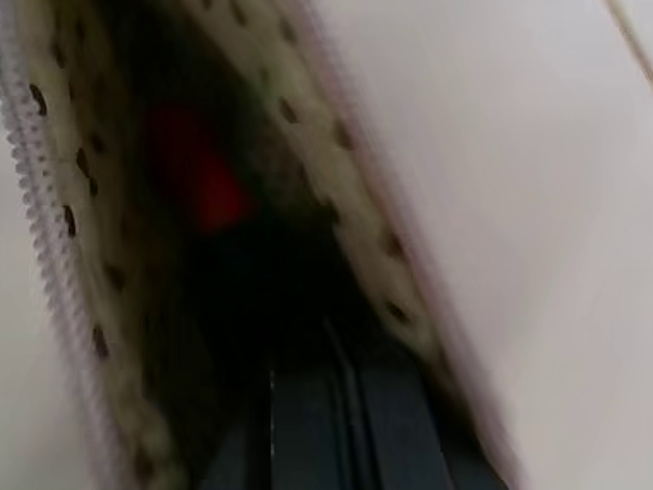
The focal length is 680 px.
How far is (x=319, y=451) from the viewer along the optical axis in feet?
0.210

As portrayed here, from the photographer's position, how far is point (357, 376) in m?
0.072

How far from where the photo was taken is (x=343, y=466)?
0.063 metres

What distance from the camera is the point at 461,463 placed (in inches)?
2.64

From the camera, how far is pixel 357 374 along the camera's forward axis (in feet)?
0.237

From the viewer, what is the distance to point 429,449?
0.065m

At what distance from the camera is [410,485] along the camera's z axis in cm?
6.1

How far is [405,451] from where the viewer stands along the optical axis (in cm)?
6.4
